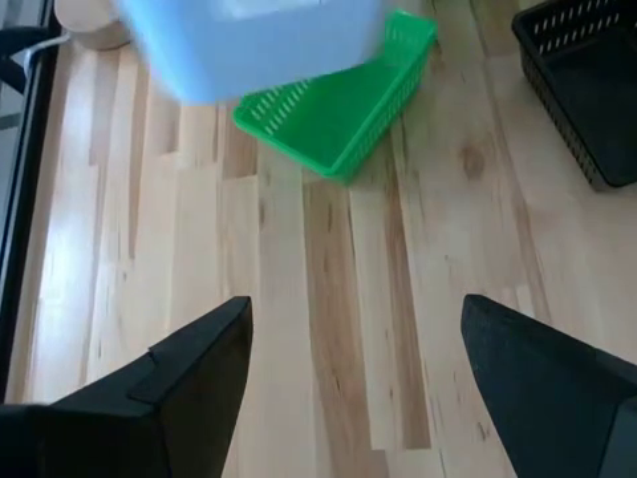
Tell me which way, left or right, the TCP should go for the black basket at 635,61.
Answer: Right.
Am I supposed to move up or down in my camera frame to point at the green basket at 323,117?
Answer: Up.
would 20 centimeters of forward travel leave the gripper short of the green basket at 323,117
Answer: Yes.
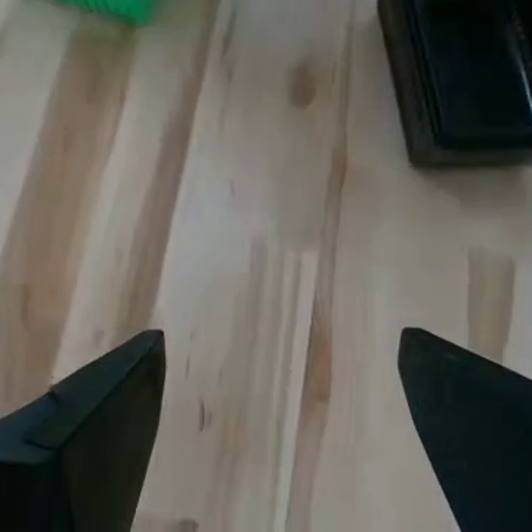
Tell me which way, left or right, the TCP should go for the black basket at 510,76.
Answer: Right.
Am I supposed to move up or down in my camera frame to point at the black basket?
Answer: Up.
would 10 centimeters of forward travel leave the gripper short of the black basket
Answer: Yes.
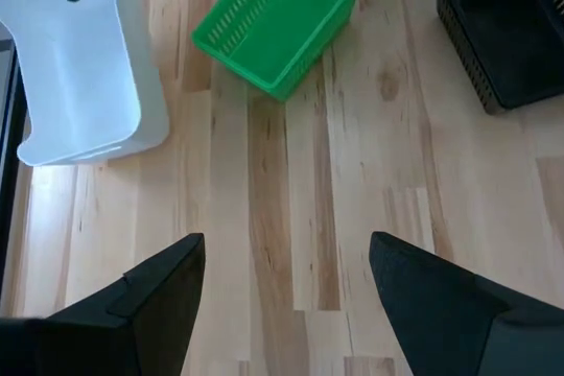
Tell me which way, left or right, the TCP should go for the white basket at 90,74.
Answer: Left.
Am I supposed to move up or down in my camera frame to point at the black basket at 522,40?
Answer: Up.
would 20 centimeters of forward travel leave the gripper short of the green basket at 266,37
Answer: Yes.
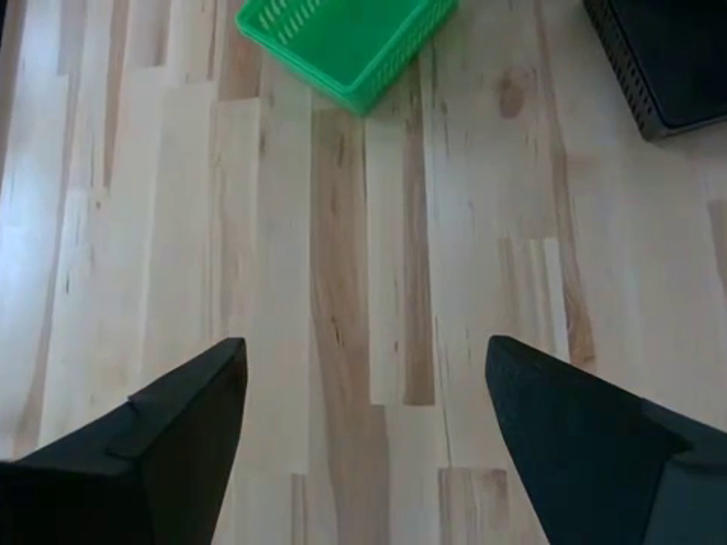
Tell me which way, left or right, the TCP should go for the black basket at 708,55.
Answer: Right.
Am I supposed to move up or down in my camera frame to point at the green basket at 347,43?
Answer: Up.
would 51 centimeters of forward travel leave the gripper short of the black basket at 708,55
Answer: No.
